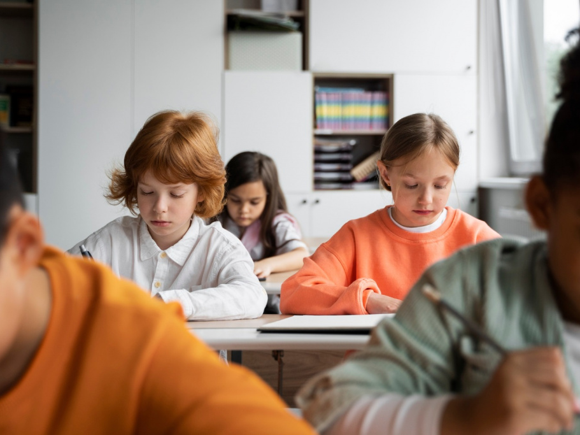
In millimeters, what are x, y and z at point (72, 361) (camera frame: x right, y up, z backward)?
(-223, -148, -628)

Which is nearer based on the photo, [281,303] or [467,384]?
[467,384]

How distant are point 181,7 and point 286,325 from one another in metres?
3.64

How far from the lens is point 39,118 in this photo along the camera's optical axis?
4397 millimetres

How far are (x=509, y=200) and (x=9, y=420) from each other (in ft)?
13.5

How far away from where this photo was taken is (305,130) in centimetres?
452

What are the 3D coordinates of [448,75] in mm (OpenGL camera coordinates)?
(1189, 1065, -4556)

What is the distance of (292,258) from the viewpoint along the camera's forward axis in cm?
270

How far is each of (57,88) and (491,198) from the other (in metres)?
3.29

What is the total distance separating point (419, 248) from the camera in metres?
1.79

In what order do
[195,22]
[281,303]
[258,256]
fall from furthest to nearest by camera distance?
[195,22], [258,256], [281,303]

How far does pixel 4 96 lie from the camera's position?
4600 mm

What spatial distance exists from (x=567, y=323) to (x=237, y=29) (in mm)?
3978

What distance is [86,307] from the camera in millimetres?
645

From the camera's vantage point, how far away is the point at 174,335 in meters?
0.64

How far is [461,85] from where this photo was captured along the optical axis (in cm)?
458

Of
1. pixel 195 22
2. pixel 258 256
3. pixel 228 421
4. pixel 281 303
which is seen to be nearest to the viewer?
pixel 228 421

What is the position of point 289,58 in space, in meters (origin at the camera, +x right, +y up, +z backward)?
(0.00, 1.15, -4.41)

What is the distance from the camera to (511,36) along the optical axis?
4465mm

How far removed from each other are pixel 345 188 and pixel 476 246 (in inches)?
154

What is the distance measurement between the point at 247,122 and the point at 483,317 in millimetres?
3978

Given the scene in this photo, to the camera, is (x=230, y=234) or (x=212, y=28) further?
(x=212, y=28)

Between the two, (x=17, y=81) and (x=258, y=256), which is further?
(x=17, y=81)
